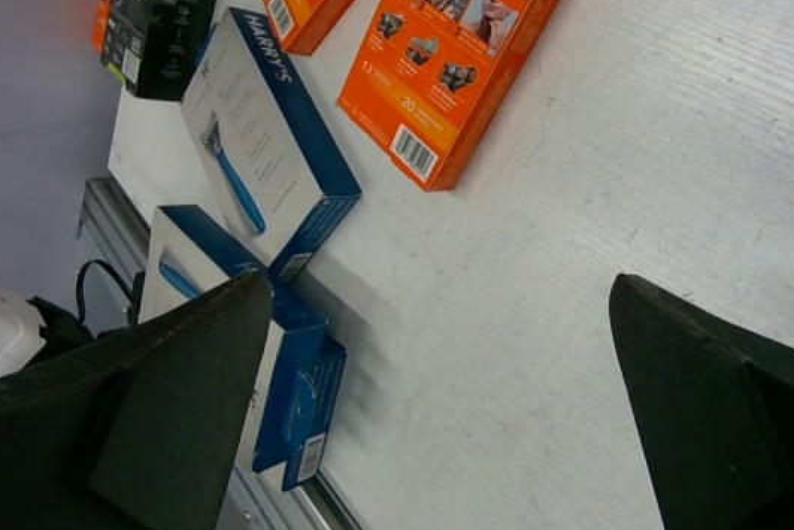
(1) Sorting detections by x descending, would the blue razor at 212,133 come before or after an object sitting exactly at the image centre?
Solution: after
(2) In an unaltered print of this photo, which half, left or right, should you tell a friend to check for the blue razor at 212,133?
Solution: left
